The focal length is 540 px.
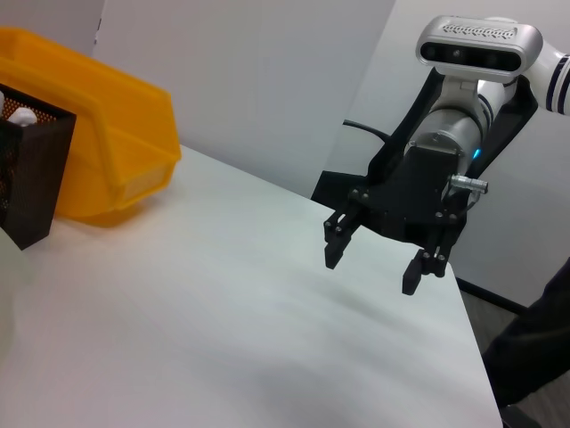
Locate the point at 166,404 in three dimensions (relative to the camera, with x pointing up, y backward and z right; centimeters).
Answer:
(-11.6, -33.7, -6.9)

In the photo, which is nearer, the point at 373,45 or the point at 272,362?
the point at 272,362

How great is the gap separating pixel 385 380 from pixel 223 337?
141 millimetres

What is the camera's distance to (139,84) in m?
0.57

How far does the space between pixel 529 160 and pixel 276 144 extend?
2.13 m

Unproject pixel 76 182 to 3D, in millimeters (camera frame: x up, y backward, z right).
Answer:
(30, -480, -178)

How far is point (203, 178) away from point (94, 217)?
0.23 m

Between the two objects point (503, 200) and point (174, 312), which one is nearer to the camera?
point (174, 312)

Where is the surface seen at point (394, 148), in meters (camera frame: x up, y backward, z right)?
(0.287, -2.304, 0.490)

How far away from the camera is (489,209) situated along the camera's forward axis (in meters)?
2.73

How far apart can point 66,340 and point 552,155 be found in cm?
268.9

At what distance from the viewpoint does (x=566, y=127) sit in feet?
8.35

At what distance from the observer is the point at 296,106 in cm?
84.4

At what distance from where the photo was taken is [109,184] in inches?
18.57

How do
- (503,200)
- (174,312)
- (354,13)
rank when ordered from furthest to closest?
(503,200) > (354,13) > (174,312)

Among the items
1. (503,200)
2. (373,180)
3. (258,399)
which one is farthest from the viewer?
(503,200)

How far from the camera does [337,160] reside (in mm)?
2656

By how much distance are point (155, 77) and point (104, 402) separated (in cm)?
62.2

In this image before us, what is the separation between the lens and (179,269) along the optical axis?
49.2 cm

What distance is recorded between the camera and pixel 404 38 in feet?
8.02

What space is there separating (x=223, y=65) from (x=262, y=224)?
0.30 metres

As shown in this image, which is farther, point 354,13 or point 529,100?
point 529,100

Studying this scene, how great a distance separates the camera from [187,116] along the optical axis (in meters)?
0.86
